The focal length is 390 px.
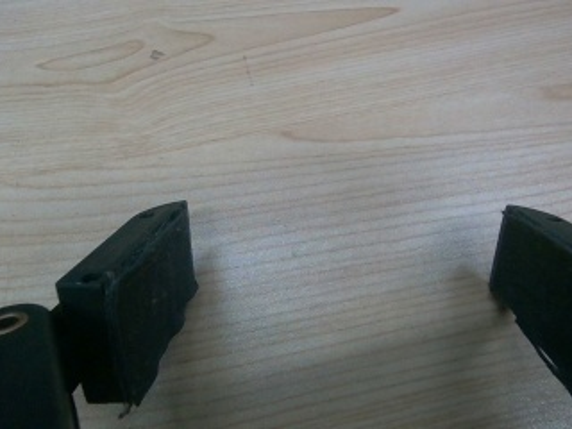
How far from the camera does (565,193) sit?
0.466 feet

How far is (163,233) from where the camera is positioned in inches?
3.42

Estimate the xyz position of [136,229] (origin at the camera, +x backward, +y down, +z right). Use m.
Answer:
(-0.087, 0.003, -0.033)

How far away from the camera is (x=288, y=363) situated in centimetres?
12.4

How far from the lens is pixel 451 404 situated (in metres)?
0.116

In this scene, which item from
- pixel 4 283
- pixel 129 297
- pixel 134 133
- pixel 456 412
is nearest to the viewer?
pixel 129 297

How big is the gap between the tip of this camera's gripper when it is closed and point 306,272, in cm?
2.7

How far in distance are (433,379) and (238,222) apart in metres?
0.084

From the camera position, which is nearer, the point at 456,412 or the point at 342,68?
the point at 456,412

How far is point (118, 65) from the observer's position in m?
0.177

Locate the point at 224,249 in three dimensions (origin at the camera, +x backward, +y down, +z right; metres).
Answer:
(-0.140, 0.012, -0.022)

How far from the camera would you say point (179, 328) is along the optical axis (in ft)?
0.311

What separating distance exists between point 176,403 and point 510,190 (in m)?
0.139

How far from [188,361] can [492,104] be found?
0.508ft

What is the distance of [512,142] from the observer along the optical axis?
0.152 metres

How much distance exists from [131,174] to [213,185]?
33 mm

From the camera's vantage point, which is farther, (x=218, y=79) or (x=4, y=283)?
(x=218, y=79)

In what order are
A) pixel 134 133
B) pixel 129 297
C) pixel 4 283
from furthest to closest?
1. pixel 134 133
2. pixel 4 283
3. pixel 129 297

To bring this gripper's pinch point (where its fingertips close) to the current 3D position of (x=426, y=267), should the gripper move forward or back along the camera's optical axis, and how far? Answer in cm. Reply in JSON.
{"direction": "forward", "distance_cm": 2.1}

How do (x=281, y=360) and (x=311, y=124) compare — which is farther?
(x=311, y=124)

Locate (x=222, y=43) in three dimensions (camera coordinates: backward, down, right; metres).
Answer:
(-0.180, -0.078, -0.029)

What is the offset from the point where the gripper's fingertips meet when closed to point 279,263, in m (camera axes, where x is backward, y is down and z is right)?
(-0.024, 0.010, -0.018)

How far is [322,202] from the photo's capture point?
0.145 metres

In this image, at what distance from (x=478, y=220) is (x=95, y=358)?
0.127 m

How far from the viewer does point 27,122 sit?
16.7 cm

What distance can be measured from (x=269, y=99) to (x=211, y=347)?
0.332 ft

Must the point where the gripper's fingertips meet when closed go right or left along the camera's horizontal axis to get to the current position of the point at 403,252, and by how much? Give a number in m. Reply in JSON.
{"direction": "right", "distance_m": 0.026}
